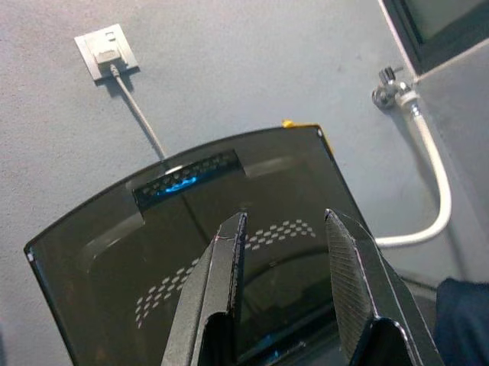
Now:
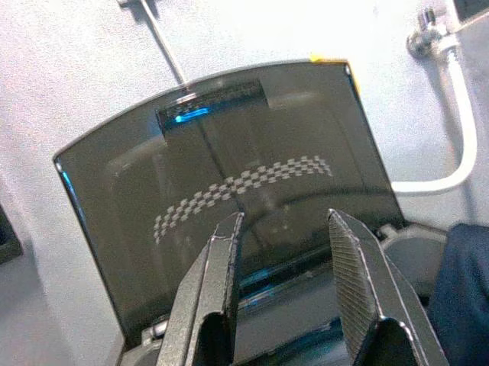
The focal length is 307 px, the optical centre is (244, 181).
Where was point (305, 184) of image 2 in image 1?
[289, 247]
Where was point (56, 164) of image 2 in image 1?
[28, 255]
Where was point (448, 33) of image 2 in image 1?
[408, 87]
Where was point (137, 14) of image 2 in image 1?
[111, 89]
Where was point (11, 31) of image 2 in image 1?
out of view
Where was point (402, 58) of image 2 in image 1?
[369, 110]
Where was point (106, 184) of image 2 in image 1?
[83, 269]
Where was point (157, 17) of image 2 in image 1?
[131, 90]
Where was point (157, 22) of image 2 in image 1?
[133, 96]
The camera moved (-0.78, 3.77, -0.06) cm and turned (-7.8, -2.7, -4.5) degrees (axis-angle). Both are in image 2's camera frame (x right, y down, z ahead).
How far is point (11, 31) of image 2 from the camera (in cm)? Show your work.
Same point in image 1: out of view, so can't triangulate
Estimated depth ≈ 53.2 cm
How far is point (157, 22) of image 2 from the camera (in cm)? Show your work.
Same point in image 1: (133, 96)
Lens distortion: small
With the camera's turn undone = (133, 96) rotated by (7.8, 2.7, 4.5) degrees = (153, 42)
Shift in y = 42 - 22 = 20 px
Pixels from centre = 42 - 181 = -139 px
Depth = (focal length * move down - pixels from centre * move ahead) / shift = (307 * 3.77 - (-139) * (-0.06)) / 20 = (1157.39 - 8.34) / 20 = 1149.05 / 20 = 57.5 cm
